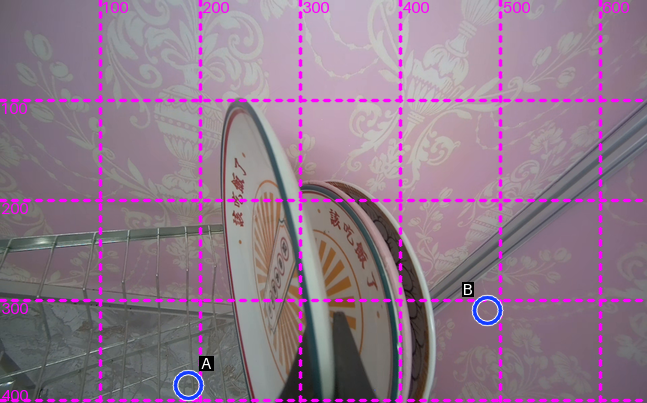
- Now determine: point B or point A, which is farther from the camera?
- point B
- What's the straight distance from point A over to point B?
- ~609 millimeters
